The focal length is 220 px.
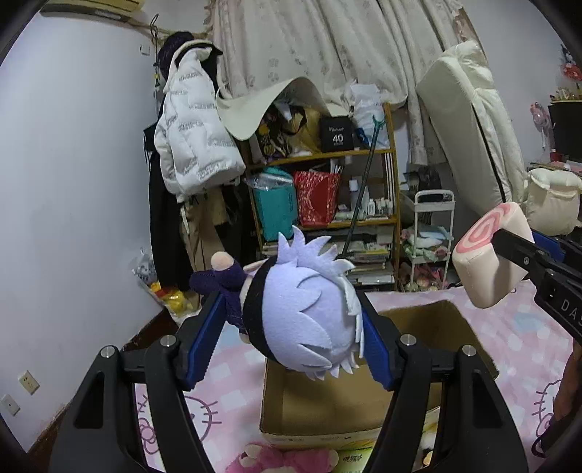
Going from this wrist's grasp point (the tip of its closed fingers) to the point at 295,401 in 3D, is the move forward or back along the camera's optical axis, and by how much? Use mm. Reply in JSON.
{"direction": "forward", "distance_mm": 122}

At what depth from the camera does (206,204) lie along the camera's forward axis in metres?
1.032

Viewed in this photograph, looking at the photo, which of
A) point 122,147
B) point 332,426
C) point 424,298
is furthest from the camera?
point 122,147

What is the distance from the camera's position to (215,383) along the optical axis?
11.81 inches

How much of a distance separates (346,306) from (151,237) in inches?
42.23

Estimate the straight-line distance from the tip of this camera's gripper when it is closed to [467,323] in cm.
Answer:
24.1

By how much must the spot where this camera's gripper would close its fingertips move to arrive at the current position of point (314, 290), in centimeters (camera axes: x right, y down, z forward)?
(1.1, -1.3, -4.3)

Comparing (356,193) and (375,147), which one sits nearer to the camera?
(375,147)

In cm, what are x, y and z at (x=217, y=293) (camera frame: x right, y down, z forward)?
(-3.5, 2.8, 10.6)

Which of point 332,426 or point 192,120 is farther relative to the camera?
point 192,120

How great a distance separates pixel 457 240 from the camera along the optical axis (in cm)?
116.5

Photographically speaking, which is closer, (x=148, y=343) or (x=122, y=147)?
(x=122, y=147)

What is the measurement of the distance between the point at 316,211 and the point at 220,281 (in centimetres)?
94.1

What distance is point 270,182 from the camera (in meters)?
0.968

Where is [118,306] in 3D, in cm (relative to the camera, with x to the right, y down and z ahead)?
(-84.3, 34.4, 84.1)

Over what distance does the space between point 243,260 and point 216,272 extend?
111.0cm

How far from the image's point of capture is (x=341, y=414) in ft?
0.727

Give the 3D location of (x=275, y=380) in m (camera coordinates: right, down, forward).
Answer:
(-0.014, 0.166, 0.223)

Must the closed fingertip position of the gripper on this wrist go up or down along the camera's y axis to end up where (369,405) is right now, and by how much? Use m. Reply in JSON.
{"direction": "down", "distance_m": 0.193}

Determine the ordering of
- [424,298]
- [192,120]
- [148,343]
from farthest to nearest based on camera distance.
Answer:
[148,343] > [192,120] > [424,298]

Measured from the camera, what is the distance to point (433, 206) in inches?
29.92

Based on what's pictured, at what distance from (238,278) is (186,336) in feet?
0.142

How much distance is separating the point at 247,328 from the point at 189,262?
1032 mm

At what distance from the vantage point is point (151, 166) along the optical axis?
874mm

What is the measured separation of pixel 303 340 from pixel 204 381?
0.334 meters

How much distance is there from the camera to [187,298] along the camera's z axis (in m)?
1.029

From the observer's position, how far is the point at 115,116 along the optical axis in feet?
2.621
